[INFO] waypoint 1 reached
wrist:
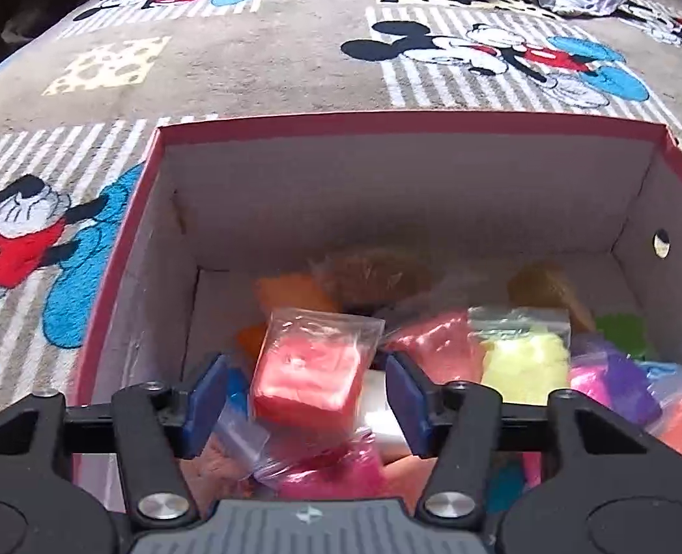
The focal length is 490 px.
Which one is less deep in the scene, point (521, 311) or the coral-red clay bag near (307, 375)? Looks like the coral-red clay bag near (307, 375).
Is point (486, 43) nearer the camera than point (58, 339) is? No.
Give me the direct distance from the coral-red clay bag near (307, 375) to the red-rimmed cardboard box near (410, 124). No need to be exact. Around 13 centimeters.
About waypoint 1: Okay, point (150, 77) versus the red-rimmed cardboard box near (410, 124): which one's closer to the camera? The red-rimmed cardboard box near (410, 124) is nearer.
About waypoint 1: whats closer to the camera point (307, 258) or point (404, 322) Point (404, 322) is the nearer one.
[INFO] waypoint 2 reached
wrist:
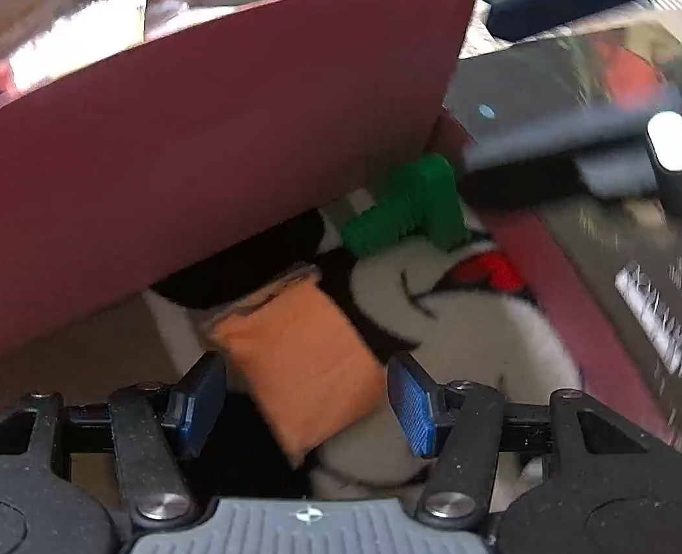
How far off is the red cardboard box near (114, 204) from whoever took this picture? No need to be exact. 13 centimeters from the camera.
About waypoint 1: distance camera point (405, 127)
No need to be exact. I'd estimate 22 centimeters.
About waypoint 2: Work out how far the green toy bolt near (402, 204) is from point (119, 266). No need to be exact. 11 centimeters
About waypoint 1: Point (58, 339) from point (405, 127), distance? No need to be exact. Estimated: 23 centimeters.
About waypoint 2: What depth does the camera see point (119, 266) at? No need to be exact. I'd estimate 16 centimeters.
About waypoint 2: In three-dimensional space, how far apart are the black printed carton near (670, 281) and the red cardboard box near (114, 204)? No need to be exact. Around 22 centimeters, point to point.
